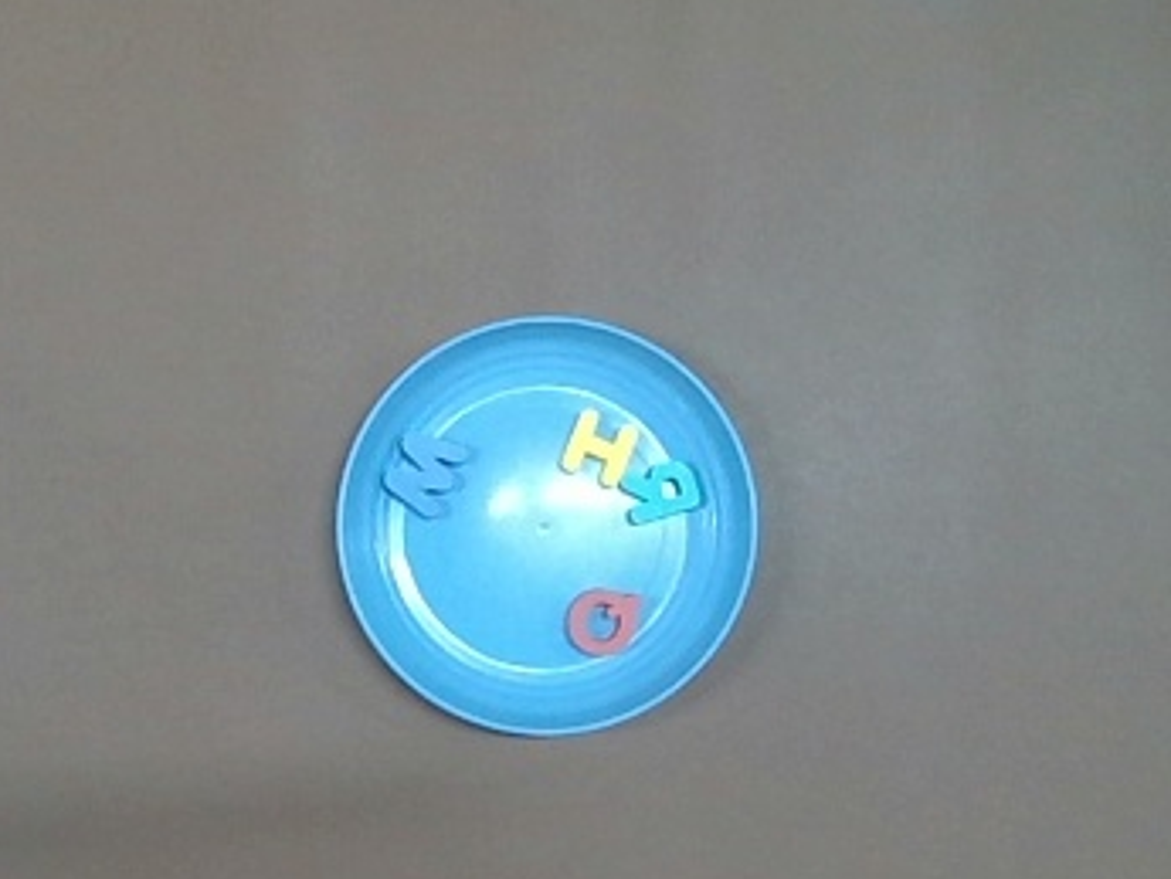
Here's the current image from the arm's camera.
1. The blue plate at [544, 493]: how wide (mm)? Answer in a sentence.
The width of the blue plate at [544, 493] is 197 mm.
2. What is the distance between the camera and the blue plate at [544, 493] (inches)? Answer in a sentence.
The blue plate at [544, 493] has a depth from the camera of 25.2 in.
